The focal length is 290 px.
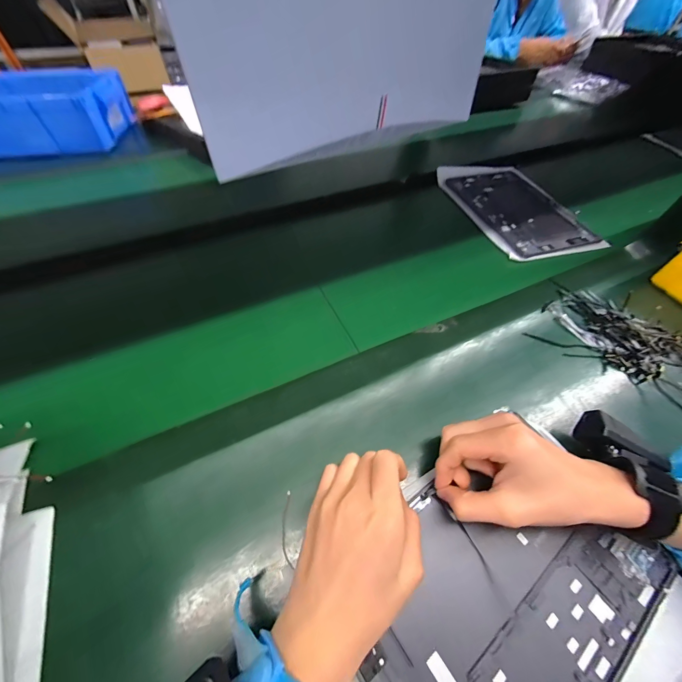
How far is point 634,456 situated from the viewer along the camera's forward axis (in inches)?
10.21

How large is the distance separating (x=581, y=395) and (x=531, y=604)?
216mm

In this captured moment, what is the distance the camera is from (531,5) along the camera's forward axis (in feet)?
3.762

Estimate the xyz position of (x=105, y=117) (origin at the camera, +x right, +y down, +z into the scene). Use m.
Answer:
(-0.504, -0.479, 0.627)

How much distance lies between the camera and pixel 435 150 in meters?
0.889

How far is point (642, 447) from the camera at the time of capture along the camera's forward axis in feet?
0.877

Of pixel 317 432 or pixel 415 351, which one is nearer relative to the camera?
pixel 317 432

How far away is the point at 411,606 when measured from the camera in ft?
0.739

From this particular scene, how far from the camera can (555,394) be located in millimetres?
335

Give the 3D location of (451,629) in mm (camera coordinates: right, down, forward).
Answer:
(83, 217, 220)

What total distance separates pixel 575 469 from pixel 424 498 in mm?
122

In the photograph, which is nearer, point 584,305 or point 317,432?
point 317,432

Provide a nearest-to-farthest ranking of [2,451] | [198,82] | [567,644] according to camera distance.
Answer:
[567,644]
[2,451]
[198,82]

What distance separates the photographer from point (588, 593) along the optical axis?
0.235 meters

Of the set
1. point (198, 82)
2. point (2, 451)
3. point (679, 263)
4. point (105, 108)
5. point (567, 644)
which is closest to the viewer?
point (567, 644)

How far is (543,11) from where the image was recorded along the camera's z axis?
1163mm

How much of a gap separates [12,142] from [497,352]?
3.227 feet

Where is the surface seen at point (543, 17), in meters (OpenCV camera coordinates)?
(0.817, -1.304, 1.178)

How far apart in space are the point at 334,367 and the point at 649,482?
0.279m

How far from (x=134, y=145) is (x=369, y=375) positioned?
889 millimetres

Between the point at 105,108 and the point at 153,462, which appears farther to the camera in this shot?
the point at 105,108

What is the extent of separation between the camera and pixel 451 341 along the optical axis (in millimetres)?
365

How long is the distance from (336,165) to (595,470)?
91.6cm
